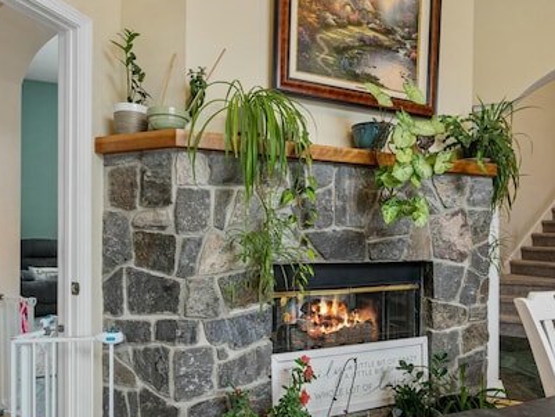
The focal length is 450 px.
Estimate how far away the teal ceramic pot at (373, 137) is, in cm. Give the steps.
Edges: (350, 134), (389, 134)
Physical size ~ 19.8 cm
Size in the image = 389 - 350 = 39 px
Distance = focal length * physical size / size in the image = 450 * 19.8 / 39 = 228.5 cm
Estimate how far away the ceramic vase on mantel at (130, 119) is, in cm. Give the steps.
Edges: (113, 117), (147, 117)
Physical size ~ 14.9 cm
Size in the image = 147 - 113 = 34 px
Distance = focal length * physical size / size in the image = 450 * 14.9 / 34 = 197.2 cm
